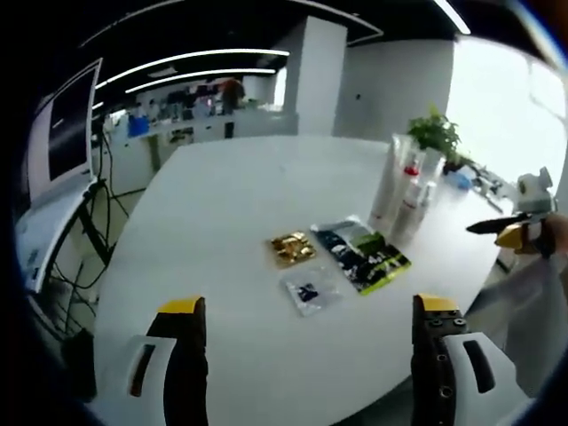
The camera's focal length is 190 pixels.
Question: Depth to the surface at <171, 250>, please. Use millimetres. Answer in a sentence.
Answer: The surface at <171, 250> sits 253 millimetres from the camera.

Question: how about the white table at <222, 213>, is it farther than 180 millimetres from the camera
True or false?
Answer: True

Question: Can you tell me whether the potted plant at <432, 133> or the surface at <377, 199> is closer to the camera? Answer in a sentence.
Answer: Checking the potted plant at <432, 133> against the surface at <377, 199>, the one with less depth is the surface at <377, 199>.

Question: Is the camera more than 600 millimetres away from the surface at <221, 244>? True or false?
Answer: False

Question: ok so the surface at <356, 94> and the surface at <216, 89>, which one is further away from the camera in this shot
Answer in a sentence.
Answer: Out of the surface at <356, 94> and the surface at <216, 89>, the one further from the camera is the surface at <216, 89>.

